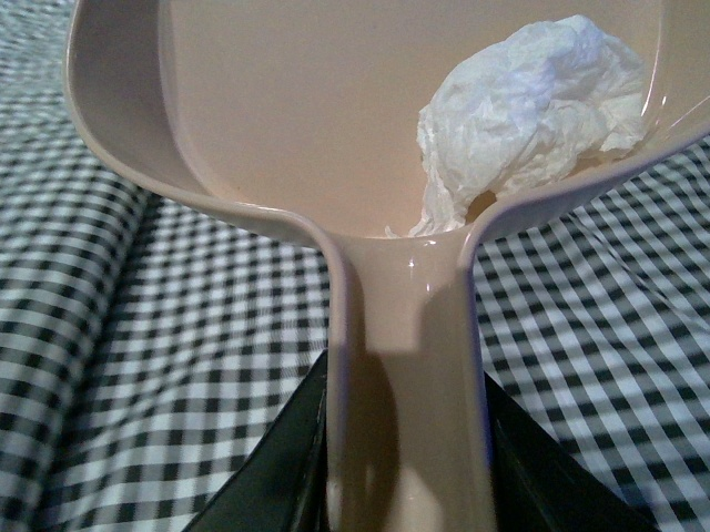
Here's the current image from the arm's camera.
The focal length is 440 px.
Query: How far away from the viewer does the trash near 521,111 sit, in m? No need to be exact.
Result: 0.13 m
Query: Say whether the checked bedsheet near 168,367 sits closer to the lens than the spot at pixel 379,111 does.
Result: no
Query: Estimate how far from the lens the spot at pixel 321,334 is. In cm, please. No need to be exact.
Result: 34 cm
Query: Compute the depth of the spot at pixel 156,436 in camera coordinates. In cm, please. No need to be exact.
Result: 28 cm
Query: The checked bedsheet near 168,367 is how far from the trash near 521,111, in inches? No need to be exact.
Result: 12 in
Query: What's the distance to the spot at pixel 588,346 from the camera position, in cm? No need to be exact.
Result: 31 cm
